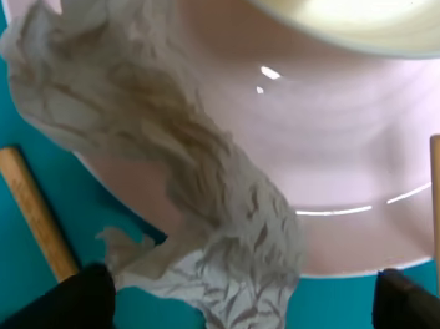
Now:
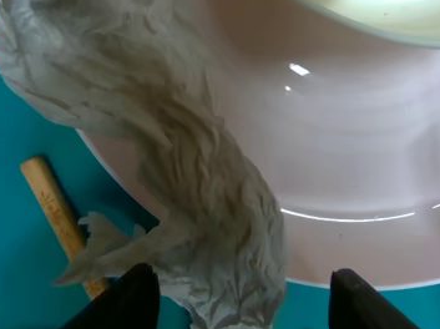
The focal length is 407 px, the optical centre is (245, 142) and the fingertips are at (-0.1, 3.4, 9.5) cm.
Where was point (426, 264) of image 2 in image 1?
[378, 254]
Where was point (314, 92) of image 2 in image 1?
[281, 94]
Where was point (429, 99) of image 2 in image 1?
[386, 102]
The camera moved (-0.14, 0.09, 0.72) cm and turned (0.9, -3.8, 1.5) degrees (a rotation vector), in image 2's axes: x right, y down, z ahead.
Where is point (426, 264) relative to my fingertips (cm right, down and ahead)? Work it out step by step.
In image 1: (378, 254)
Lens distortion: small, but the shift is too small to rely on once the turn is undone
Estimated depth: about 11.5 cm
Right of the camera = (x - centre x) * depth / focal length = (426 - 245) * 11.5 / 407 = 5.1 cm
Down from the camera = (y - centre y) * depth / focal length = (264 - 142) * 11.5 / 407 = 3.4 cm
From the fingertips = (right, down, depth) - fingertips = (5.1, 3.4, 11.5) - (-0.1, 3.4, 9.5) = (5.2, 0.0, 2.0) cm
Between the fingers? no
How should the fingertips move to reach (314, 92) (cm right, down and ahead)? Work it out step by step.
In image 1: (281, 94)
Lens distortion: small
With the camera's turn undone = (281, 94) rotated by (-0.9, 3.8, -1.5) degrees = (307, 99)
Parallax in x = 307 - 314 = -7 px, too small to triangulate
Estimated depth: about 12.3 cm
Right of the camera = (x - centre x) * depth / focal length = (314 - 245) * 12.3 / 407 = 2.1 cm
Down from the camera = (y - centre y) * depth / focal length = (92 - 142) * 12.3 / 407 = -1.5 cm
From the fingertips = (right, down, depth) - fingertips = (2.1, -1.5, 12.3) - (-0.1, 3.4, 9.5) = (2.2, -4.9, 2.8) cm
Between the fingers? no
